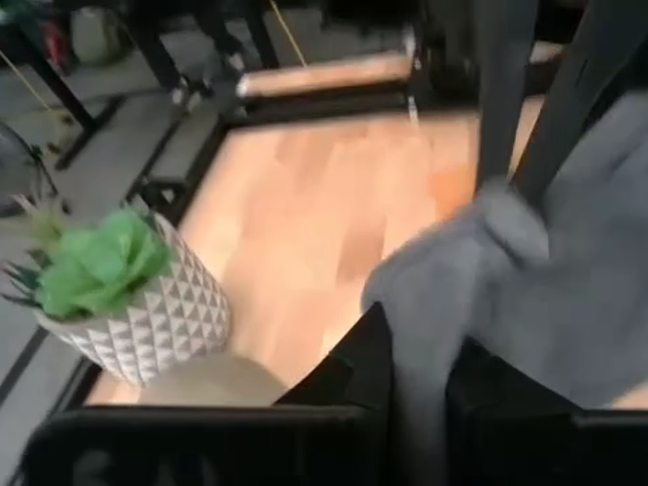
greater camera distance (the surface at 280,112, the surface at 62,344): The surface at 62,344
more distant: the surface at 447,132 or the surface at 424,300: The surface at 447,132
greater camera distance (the surface at 269,336, the surface at 101,50): The surface at 101,50
